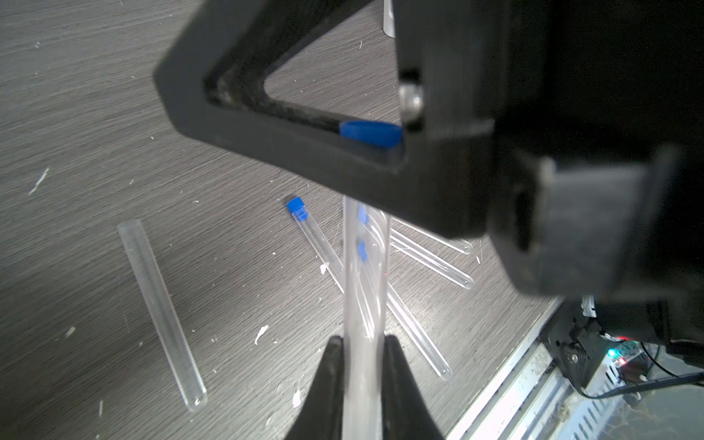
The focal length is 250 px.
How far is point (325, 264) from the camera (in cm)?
24.2
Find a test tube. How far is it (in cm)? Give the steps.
Pixel: (133, 235)
Endpoints: (127, 221), (200, 409)
Apparent size = √((200 − 127)² + (409 − 221)²) = 202 px
True size ≈ 15.2 cm
Distance from the camera = focal length × true size ÷ apparent size = 250 × 15.2 ÷ 202 = 18.8 cm
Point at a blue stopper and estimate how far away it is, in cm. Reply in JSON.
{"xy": [297, 206], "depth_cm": 23.7}
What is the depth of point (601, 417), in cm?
28.5
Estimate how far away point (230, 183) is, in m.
0.237
